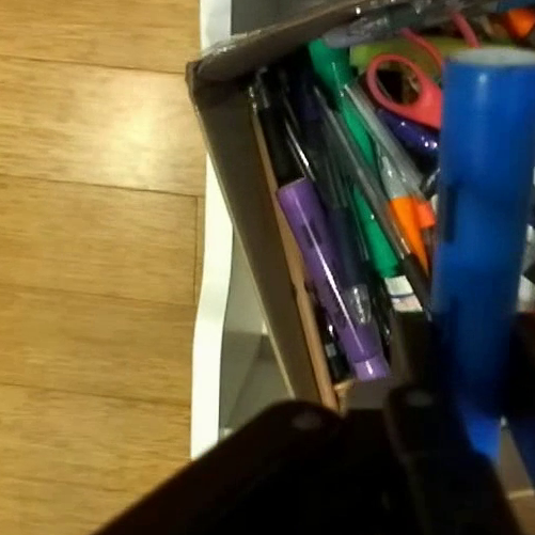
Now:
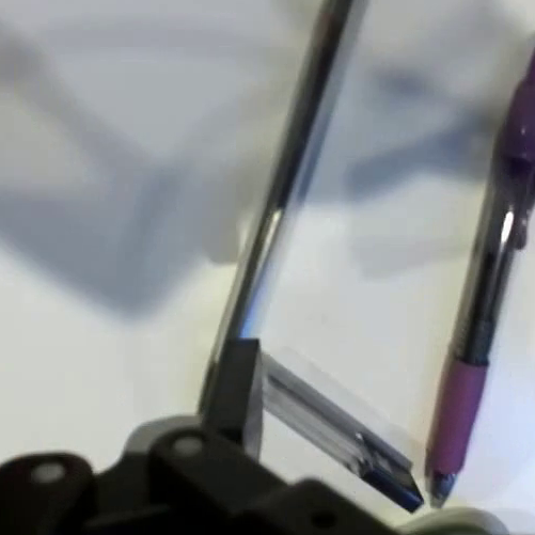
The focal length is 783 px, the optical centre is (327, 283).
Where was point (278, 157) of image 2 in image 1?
out of view
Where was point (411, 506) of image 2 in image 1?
out of view
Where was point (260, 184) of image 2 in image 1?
out of view
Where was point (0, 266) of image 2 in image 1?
out of view
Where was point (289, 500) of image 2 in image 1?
on the gripper
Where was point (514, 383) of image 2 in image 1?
out of view
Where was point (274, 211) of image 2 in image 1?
out of view
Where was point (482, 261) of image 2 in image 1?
out of view
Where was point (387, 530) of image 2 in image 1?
on the gripper
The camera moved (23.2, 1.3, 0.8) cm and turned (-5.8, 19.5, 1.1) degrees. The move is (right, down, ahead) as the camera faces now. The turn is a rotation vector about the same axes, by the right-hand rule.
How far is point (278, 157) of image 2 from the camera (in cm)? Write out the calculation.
Match in image 1: out of view, so can't triangulate
Estimated depth ~ 19.3 cm
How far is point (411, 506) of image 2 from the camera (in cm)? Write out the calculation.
Match in image 1: out of view, so can't triangulate
Estimated depth ~ 23.4 cm
